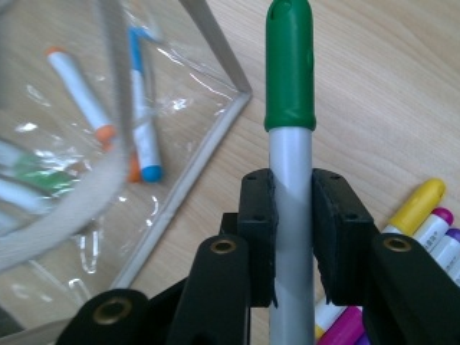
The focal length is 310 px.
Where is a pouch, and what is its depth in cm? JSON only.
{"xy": [177, 178], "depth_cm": 23.5}
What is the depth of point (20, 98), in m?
0.257
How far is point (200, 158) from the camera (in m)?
0.231
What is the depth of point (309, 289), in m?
0.097
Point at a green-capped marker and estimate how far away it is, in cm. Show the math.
Position in the image: (291, 86)
Opposite edges: (266, 66), (312, 66)
Apparent size = 312 − 266 = 46 px
True size ≈ 1.7 cm
Distance = focal length × true size ÷ apparent size = 310 × 1.7 ÷ 46 = 11.5 cm
